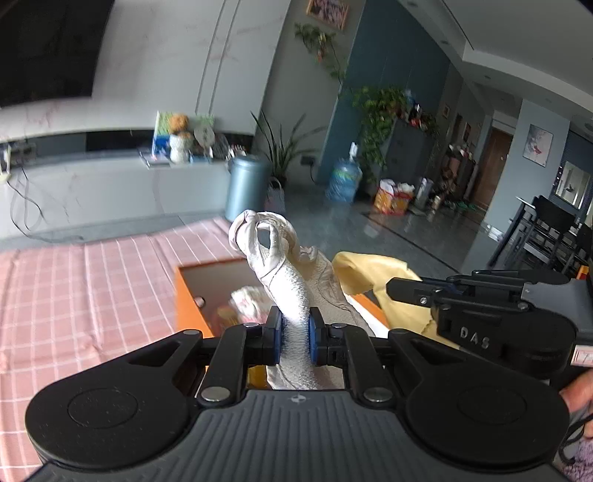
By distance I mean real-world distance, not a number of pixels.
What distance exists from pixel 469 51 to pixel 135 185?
4.38m

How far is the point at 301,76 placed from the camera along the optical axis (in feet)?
6.25

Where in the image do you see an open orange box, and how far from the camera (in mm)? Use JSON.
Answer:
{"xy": [185, 304], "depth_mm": 299}

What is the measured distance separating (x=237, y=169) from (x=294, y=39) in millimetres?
1190

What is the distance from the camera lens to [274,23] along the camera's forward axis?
1.49m

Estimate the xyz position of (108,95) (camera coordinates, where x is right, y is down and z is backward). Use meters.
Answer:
(-1.090, -0.877, -1.132)

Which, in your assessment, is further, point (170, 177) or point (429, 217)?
point (429, 217)

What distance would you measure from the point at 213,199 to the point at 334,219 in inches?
37.75

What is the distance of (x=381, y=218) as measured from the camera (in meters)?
2.51

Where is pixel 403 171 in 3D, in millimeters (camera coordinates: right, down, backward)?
(1206, -861, -2903)

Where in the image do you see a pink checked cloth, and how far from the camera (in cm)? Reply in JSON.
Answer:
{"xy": [74, 297], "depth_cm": 34.3}

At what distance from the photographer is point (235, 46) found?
4.756 ft

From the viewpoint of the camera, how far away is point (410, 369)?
7.2 cm

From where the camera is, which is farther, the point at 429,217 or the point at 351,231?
the point at 429,217

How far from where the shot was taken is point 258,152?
203.1cm

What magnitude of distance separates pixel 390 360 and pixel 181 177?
5.389ft

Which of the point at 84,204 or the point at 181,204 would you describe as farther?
the point at 181,204

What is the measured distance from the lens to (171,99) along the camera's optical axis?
1408 millimetres

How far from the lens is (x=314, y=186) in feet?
8.59

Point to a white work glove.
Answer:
(285, 267)
